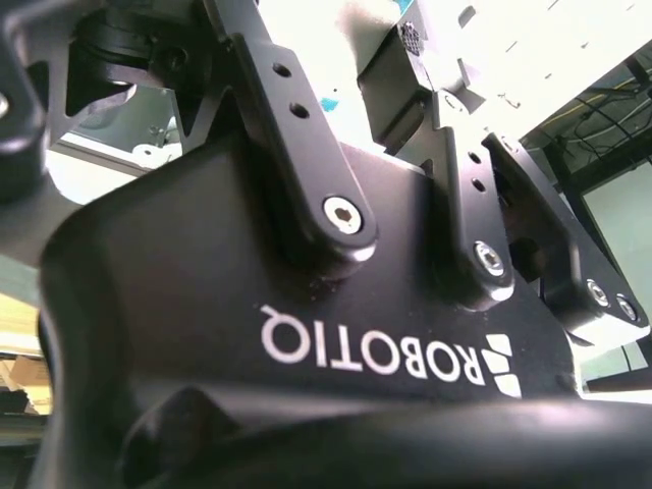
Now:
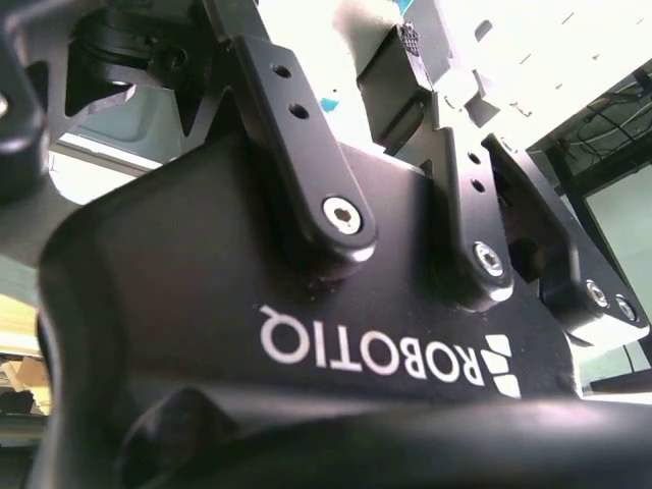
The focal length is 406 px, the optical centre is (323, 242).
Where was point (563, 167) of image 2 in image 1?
[561, 165]
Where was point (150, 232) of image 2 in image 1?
on the gripper
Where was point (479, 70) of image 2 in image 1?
[464, 59]
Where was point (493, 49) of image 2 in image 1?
[479, 36]
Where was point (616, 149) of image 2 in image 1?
[615, 146]
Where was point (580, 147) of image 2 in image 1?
[578, 144]
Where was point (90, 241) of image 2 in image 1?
on the gripper
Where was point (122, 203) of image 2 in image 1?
on the gripper
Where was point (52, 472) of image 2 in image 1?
on the gripper
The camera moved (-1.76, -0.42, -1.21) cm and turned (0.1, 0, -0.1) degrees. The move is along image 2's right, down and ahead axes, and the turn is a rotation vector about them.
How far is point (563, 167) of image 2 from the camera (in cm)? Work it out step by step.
In image 1: (561, 165)
Lens distortion: small
Corrected for the turn = (561, 165) rotated by (-0.1, 0, 0.1) degrees = (561, 166)
Parallax in x = 561 - 563 = -2 px, too small to triangulate
Estimated depth ≈ 172.8 cm
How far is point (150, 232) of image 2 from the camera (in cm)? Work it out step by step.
In image 1: it moves with the camera, so can't triangulate
Estimated depth ≈ 6.6 cm
